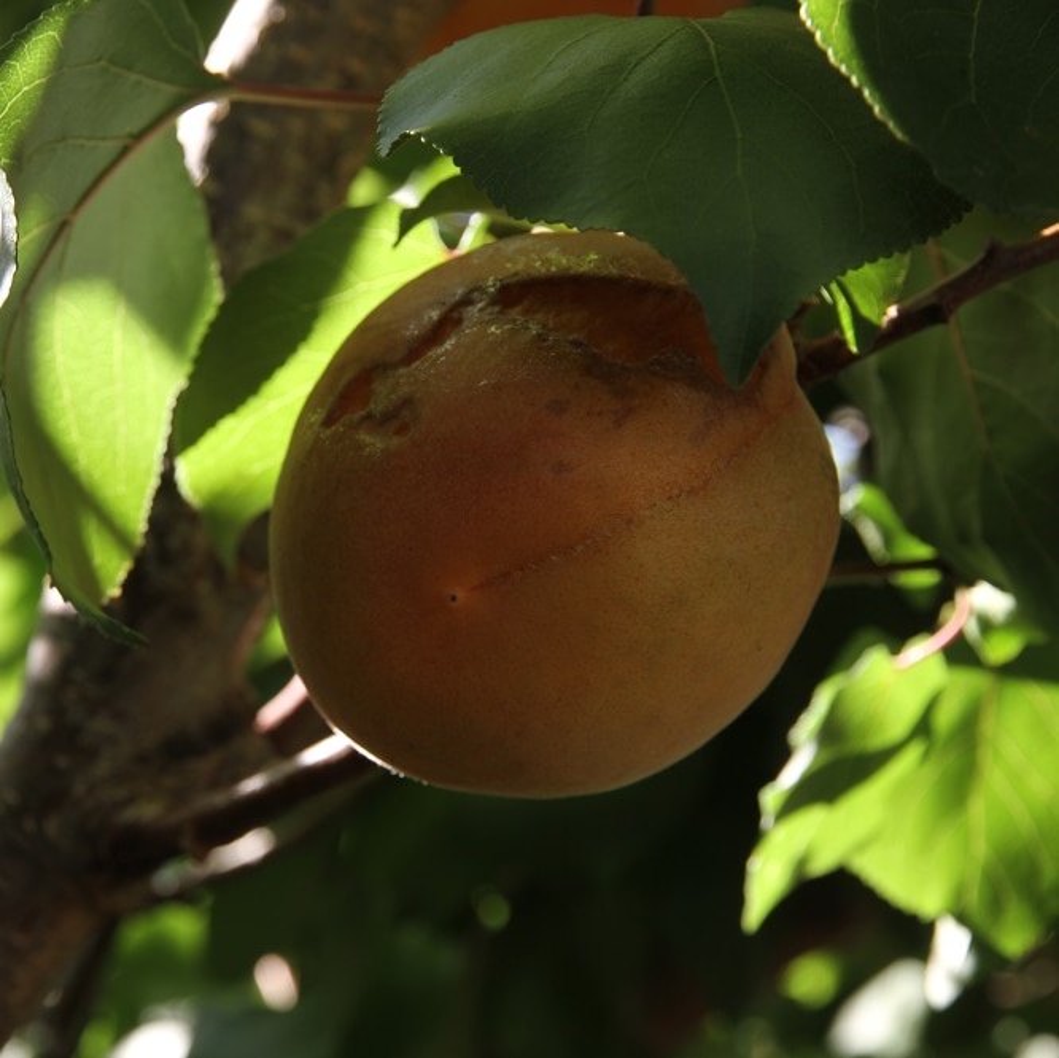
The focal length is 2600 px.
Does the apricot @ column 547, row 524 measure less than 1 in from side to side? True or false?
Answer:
false
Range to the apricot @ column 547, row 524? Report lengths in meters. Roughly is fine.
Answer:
Looks like 0.21 m.
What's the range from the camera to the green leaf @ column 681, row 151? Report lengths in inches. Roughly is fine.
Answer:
Roughly 8 in from the viewpoint.
